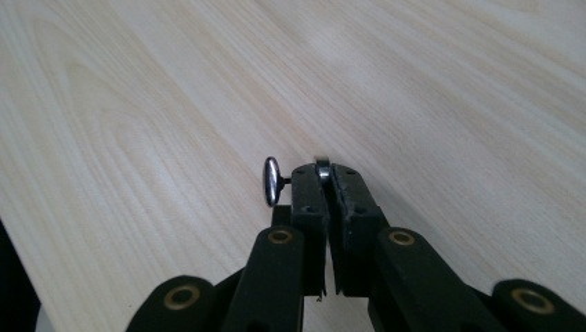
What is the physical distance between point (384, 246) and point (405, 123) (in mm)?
71

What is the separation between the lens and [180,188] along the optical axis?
13.2 centimetres

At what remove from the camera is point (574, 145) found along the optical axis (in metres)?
0.110

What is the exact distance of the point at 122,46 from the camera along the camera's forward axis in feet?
0.512

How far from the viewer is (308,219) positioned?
75 mm

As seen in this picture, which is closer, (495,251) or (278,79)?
(495,251)

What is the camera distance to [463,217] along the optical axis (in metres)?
0.110

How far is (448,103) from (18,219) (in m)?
0.202

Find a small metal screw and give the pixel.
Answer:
(322, 168)

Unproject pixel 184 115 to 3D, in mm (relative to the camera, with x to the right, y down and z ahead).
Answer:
(-50, -23, 140)

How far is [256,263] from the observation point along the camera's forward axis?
0.061 metres

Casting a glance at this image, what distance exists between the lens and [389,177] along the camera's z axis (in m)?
0.118

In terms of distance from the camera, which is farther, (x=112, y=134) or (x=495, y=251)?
(x=112, y=134)

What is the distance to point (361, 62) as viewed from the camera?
13.1cm

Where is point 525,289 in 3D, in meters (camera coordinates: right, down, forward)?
(0.043, 0.023, 0.055)

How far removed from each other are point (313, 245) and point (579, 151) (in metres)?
0.108

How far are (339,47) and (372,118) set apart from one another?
37mm
